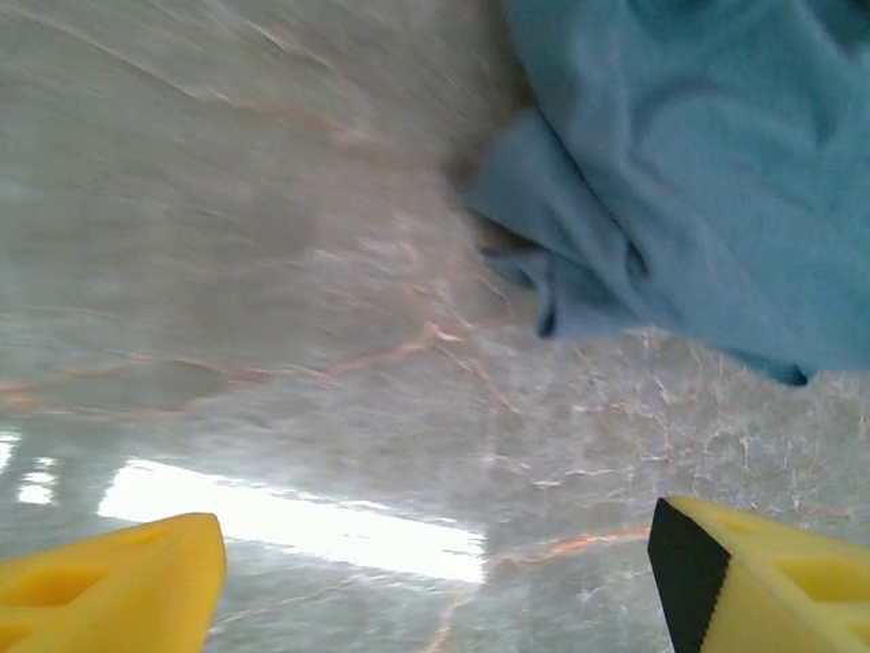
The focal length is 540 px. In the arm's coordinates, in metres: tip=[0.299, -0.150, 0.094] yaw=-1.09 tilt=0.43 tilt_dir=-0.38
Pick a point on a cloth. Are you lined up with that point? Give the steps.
Cloth: at (684, 176)
Spot straight below the gripper: (349, 391)
Gap right in the image ≈ 0.112 m
Gap up in the image ≈ 0.068 m
Image right, in the arm's axes = (cos(yaw), sin(yaw)) = (cos(-1.09), sin(-1.09)) = (0.462, -0.887)
Image up, in the arm's axes = (-sin(yaw), cos(yaw)) = (0.887, 0.462)
Move = gap right × image right + gap up × image up = 0.112 × (0.462, -0.887) + 0.068 × (0.887, 0.462) = (0.112, -0.068) m
Goal = tip + move = (0.299, -0.150) + (0.112, -0.068) = (0.411, -0.218) m
Length of the move = √(0.112² + (-0.068)²) = 0.131 m
Lined up (within 0.02 m)? 0.131 ≥ 0.02, so no
